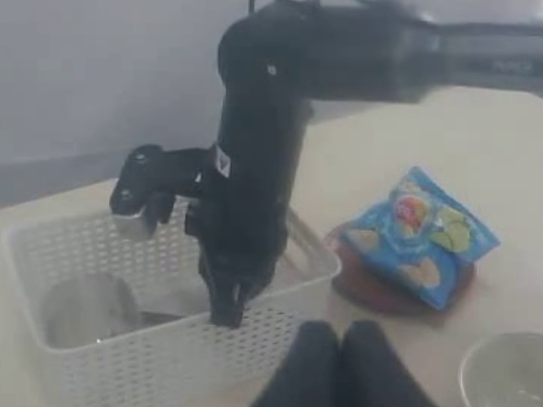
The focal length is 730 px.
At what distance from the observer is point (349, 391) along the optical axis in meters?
0.094

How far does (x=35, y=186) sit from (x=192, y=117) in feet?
0.849

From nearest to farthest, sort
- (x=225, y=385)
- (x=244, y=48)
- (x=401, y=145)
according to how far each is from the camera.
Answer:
(x=244, y=48)
(x=225, y=385)
(x=401, y=145)

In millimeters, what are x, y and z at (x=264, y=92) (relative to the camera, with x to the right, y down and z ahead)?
(-5, -71, 471)

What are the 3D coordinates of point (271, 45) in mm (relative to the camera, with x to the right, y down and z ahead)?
(0, -98, 459)

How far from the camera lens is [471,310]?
0.670m

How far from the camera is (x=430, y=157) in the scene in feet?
3.090

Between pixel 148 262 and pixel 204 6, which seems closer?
pixel 148 262

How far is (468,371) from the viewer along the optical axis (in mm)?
528

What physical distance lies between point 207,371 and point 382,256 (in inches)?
7.96

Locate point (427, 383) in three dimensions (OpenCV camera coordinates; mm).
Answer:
(125, 145, 586)

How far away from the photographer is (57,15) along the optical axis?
1.001 m

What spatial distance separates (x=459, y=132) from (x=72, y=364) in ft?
2.245

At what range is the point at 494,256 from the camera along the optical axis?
0.750m

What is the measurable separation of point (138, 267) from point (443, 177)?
407 millimetres

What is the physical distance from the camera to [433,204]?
676 millimetres

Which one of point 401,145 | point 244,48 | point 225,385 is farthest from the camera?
point 401,145

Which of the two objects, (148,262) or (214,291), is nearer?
(214,291)

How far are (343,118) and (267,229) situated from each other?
550 millimetres

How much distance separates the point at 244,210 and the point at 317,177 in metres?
0.380

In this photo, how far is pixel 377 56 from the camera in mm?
445

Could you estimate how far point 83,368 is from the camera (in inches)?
19.75
